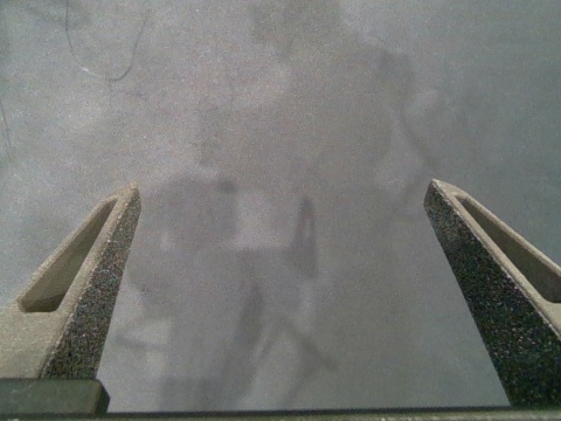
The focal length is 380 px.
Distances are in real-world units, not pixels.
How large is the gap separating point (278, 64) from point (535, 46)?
197 mm

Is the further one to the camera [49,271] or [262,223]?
[262,223]

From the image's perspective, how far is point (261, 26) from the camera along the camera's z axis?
0.829ft

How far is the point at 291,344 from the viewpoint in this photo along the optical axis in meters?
0.281

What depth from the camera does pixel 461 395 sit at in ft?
1.028

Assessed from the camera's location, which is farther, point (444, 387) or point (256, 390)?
point (444, 387)

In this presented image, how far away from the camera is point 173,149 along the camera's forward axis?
0.817 feet

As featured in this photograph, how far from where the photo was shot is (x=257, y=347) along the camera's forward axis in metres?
0.275

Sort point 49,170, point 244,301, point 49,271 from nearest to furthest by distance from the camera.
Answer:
point 49,271 → point 49,170 → point 244,301

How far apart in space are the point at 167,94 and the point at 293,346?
199 mm

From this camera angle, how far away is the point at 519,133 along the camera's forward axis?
0.303 m

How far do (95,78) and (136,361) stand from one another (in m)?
0.193

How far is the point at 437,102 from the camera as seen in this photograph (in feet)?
0.939

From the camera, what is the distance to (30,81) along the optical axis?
0.225 meters

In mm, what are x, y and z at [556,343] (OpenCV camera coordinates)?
(52, 25, 75)

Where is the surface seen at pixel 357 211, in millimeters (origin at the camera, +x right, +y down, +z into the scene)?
(55, 0, 282)

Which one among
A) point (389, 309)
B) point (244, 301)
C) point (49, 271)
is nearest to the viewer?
point (49, 271)

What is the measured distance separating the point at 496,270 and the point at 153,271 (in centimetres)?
21.5

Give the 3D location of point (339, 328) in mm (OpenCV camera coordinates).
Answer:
(43, 88, 288)

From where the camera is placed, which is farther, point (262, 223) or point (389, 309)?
point (389, 309)

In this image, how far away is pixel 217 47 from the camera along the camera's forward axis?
0.815ft

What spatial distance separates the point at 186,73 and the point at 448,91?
0.620 feet

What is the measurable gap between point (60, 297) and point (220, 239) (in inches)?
7.14
